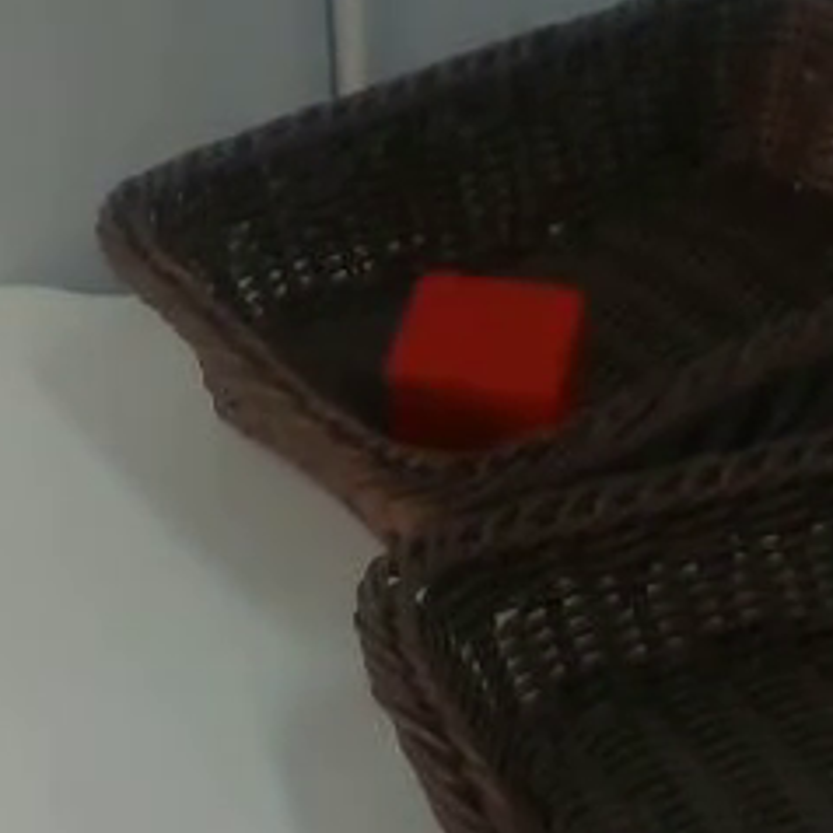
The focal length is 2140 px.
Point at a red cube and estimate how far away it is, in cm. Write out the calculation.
Position in the image: (484, 344)
Edge pixels: (390, 354), (571, 374)
Apparent size = √((571 - 390)² + (374 - 354)²) = 182 px
Actual size ≈ 5.1 cm
Distance from the camera = focal length · actual size / apparent size = 2140 · 5.1 / 182 = 60.0 cm
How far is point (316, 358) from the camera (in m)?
0.69
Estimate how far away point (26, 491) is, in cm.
66.5
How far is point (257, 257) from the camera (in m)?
0.69
